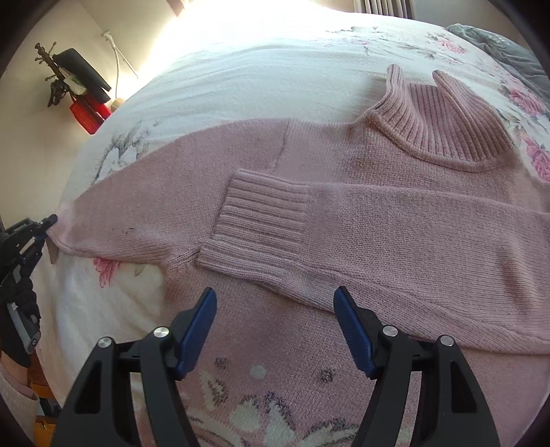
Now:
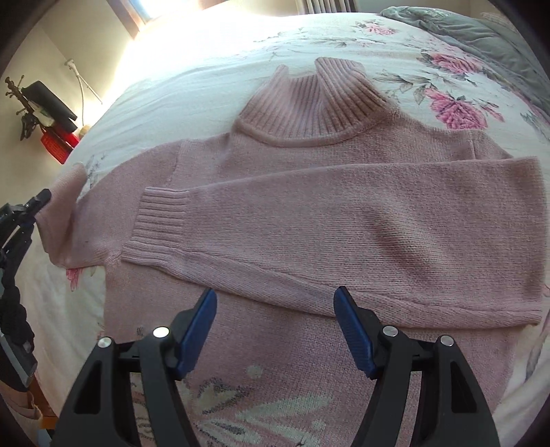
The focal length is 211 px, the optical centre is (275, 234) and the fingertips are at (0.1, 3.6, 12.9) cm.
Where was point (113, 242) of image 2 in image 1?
[180, 236]
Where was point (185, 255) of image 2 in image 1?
[309, 273]
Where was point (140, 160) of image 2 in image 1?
[223, 132]
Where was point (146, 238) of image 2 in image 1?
[240, 239]
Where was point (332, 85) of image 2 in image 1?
[465, 109]
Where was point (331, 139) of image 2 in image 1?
[470, 167]
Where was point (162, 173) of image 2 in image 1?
[261, 154]
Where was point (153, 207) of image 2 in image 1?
[253, 198]
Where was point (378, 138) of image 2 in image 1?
[504, 177]
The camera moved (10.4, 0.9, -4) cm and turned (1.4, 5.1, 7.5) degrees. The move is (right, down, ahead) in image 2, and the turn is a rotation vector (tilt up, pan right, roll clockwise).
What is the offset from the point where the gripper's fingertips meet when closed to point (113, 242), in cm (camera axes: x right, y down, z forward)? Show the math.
In image 1: (180, 236)
Lens distortion: too large to triangulate
Depth by eye ~ 21.5 cm
Right of the camera ~ -20.9 cm
Down from the camera ~ 1.1 cm
Offset = (right, down, depth) - fingertips = (-20.9, 1.1, 21.5) - (0.1, 3.6, 12.9) = (-21.0, -2.5, 8.6) cm
Between the fingers? no
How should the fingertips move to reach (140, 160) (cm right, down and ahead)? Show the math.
In image 1: (223, 132)
Lens distortion: too large to triangulate
Depth by eye ~ 24.5 cm
Right of the camera ~ -19.3 cm
Down from the camera ~ -10.6 cm
Offset = (right, down, depth) - fingertips = (-19.3, -10.6, 24.5) - (0.1, 3.6, 12.9) = (-19.4, -14.2, 11.6) cm
Between the fingers? no
